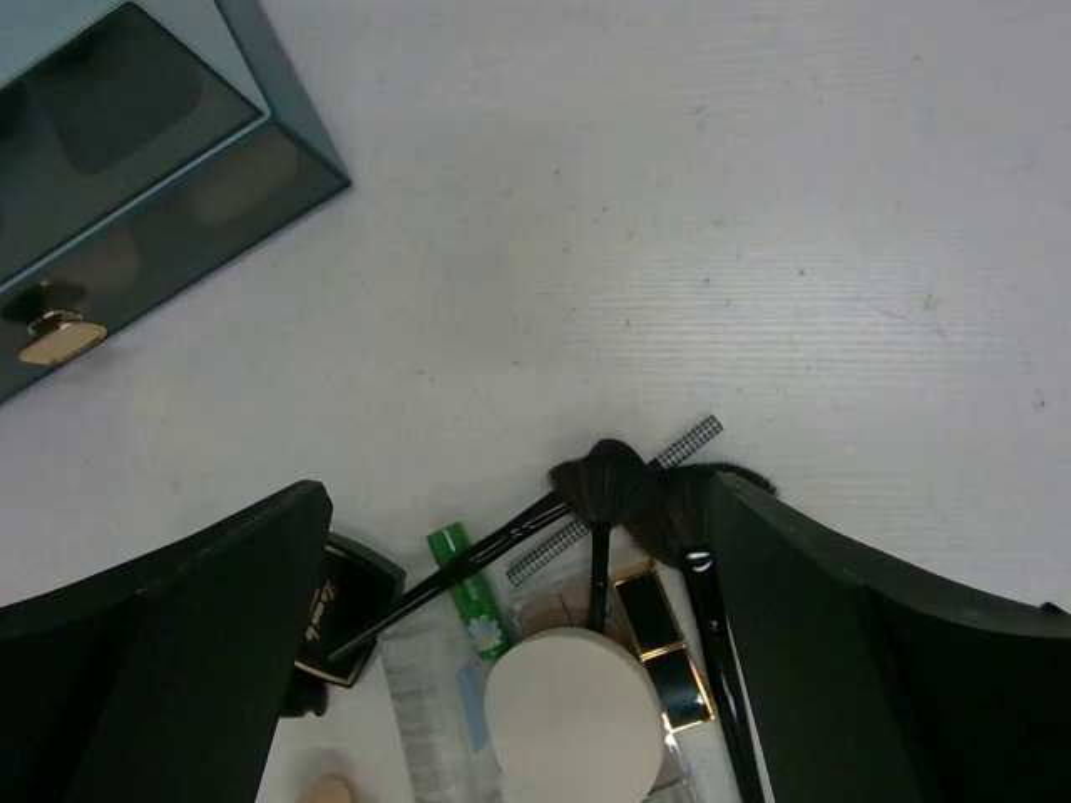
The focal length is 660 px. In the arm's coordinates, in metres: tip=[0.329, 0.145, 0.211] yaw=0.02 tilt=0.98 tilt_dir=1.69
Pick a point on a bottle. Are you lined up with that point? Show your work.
Bottle: pixel (432, 696)
Spot straight below the gripper: (586, 480)
Offset right in the image ≈ -0.082 m
Offset up in the image ≈ -0.110 m
Image right, in the arm's axes = (cos(yaw), sin(yaw)) = (cos(0.02), sin(0.02)) = (1.000, 0.020)
Image up, in the arm's axes = (-sin(yaw), cos(yaw)) = (-0.020, 1.000)
Move = offset right * image right + offset up * image up = -0.082 * (1.000, 0.020) + (-0.110) * (-0.020, 1.000) = (-0.080, -0.112) m
New position = tip + move = (0.329, 0.145) + (-0.080, -0.112) = (0.249, 0.033) m
Distance to move = sqrt((-0.080)^2 + (-0.112)^2) = 0.138 m
Lined up (within 0.02 m)? 0.138 >= 0.02, so no
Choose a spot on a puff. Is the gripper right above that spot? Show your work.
Puff: pixel (569, 711)
Spot straight below the gripper: (586, 480)
Offset right in the image ≈ -0.010 m
Offset up in the image ≈ -0.110 m
Image right, in the arm's axes = (cos(yaw), sin(yaw)) = (cos(0.02), sin(0.02)) = (1.000, 0.020)
Image up, in the arm's axes = (-sin(yaw), cos(yaw)) = (-0.020, 1.000)
Move = offset right * image right + offset up * image up = -0.010 * (1.000, 0.020) + (-0.110) * (-0.020, 1.000) = (-0.008, -0.110) m
New position = tip + move = (0.329, 0.145) + (-0.008, -0.110) = (0.321, 0.035) m
Distance to move = sqrt((-0.008)^2 + (-0.110)^2) = 0.110 m
Lined up (within 0.02 m)? 0.110 >= 0.02, so no
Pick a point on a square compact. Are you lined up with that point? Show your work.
Square compact: pixel (345, 611)
Spot straight below the gripper: (586, 480)
Offset right in the image ≈ -0.121 m
Offset up in the image ≈ -0.065 m
Image right, in the arm's axes = (cos(yaw), sin(yaw)) = (cos(0.02), sin(0.02)) = (1.000, 0.020)
Image up, in the arm's axes = (-sin(yaw), cos(yaw)) = (-0.020, 1.000)
Move = offset right * image right + offset up * image up = -0.121 * (1.000, 0.020) + (-0.065) * (-0.020, 1.000) = (-0.120, -0.067) m
New position = tip + move = (0.329, 0.145) + (-0.120, -0.067) = (0.209, 0.078) m
Distance to move = sqrt((-0.120)^2 + (-0.067)^2) = 0.137 m
Lined up (within 0.02 m)? 0.137 >= 0.02, so no
